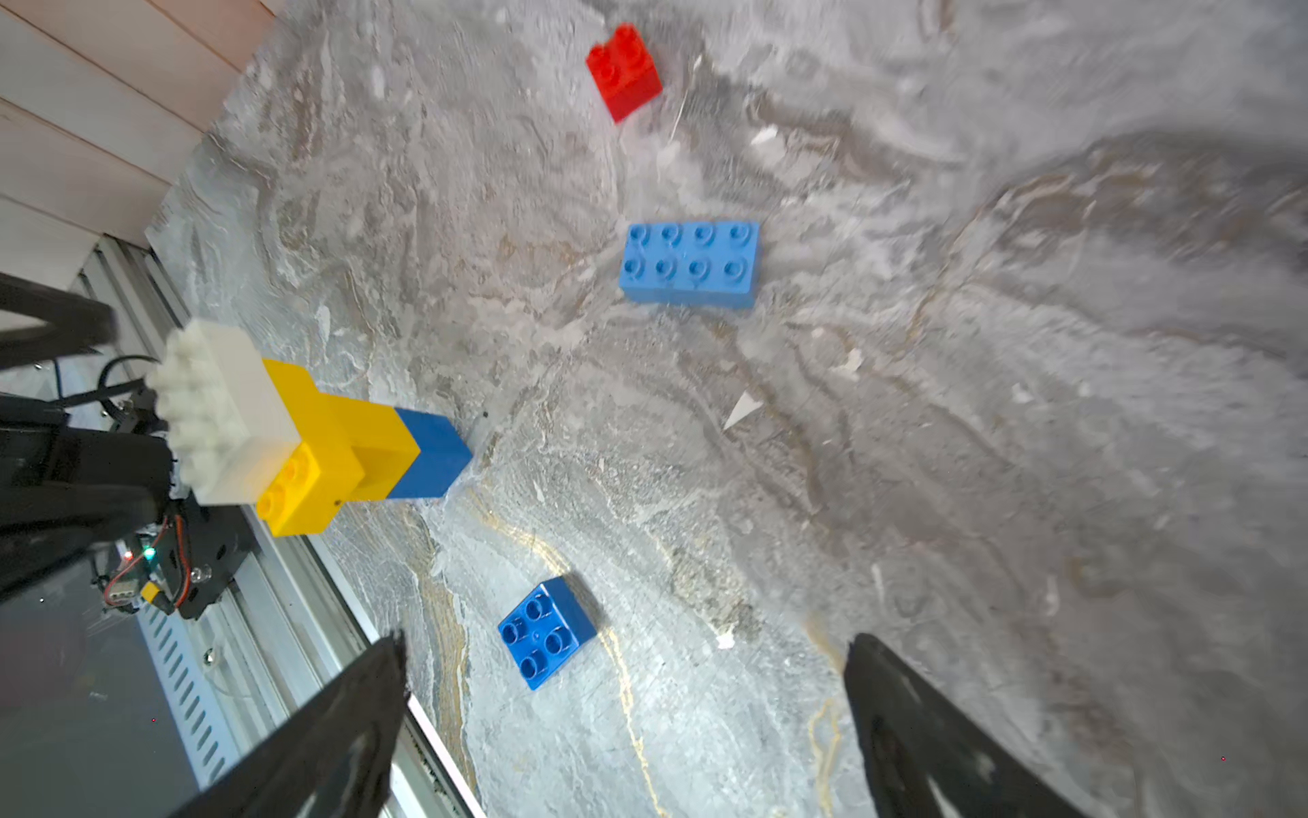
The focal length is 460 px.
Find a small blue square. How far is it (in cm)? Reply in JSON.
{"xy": [546, 632], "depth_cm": 21.3}
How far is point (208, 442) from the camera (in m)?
0.161
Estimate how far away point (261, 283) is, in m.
0.367
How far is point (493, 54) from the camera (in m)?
0.319
